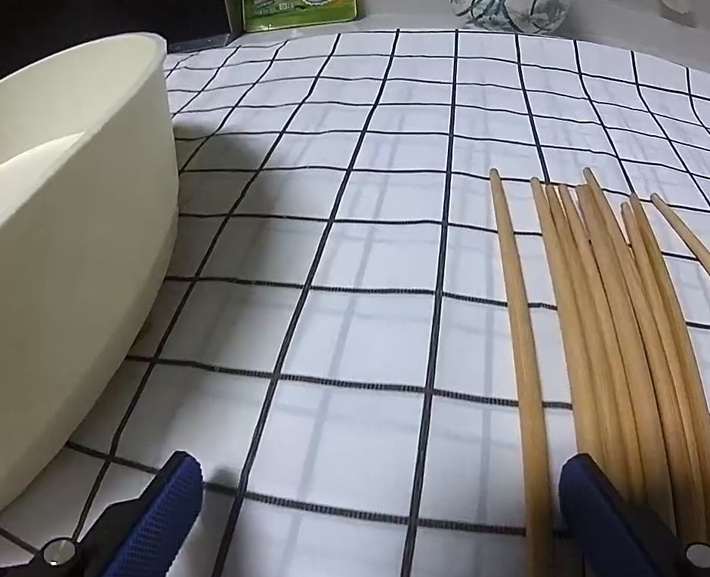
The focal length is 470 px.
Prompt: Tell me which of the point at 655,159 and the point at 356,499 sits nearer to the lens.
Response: the point at 356,499

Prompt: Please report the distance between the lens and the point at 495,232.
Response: 17.9 cm

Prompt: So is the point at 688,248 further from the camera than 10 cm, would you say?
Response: yes

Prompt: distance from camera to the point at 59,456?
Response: 12.3 cm

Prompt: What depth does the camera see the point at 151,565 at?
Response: 7.5 cm

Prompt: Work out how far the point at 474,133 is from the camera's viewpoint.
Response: 23.6 cm

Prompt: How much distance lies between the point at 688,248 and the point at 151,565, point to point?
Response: 22.3 cm

